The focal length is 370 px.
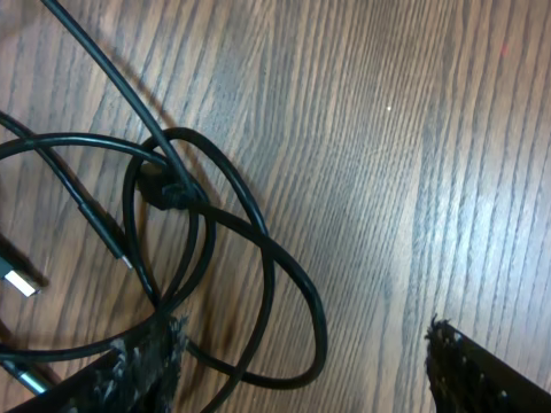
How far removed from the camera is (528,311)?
20.6cm

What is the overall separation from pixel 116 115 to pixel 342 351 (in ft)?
0.540

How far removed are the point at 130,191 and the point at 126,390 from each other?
12.0 centimetres

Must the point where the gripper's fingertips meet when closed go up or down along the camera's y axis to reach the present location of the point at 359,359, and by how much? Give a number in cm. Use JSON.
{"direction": "down", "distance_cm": 5.0}

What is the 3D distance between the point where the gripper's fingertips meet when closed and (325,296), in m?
0.103

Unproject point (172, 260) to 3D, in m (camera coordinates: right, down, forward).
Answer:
(-0.050, 0.027, 0.188)

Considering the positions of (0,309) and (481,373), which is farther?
(0,309)

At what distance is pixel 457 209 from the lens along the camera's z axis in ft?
0.647

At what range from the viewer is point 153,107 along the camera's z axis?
18.1 cm

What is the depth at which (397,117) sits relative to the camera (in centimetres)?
19.0

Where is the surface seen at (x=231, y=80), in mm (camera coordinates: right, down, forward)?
(-21, -61, 183)

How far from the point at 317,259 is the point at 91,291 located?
4.35 inches

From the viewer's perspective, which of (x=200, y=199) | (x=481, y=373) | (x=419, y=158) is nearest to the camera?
(x=481, y=373)

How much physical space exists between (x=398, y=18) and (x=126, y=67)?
0.445ft

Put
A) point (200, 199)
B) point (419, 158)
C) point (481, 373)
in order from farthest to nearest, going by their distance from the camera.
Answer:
point (419, 158) → point (200, 199) → point (481, 373)

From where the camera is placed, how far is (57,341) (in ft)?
0.612

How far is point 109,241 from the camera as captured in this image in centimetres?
18.0

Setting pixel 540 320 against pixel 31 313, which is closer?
pixel 31 313

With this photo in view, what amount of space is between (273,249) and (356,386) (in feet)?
0.309

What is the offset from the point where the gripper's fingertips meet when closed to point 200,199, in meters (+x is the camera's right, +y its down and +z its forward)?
(-0.041, -0.037, 0.077)

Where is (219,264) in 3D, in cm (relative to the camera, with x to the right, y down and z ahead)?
(-2.7, 2.9, 19.0)

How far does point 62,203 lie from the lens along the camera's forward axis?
0.596 feet

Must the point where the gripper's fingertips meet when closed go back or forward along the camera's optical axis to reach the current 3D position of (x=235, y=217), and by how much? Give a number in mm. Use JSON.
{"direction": "forward", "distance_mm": 77}

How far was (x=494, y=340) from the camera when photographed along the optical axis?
0.675ft

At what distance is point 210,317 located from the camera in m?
0.192

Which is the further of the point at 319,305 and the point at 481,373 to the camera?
the point at 319,305

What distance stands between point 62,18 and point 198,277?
129 millimetres
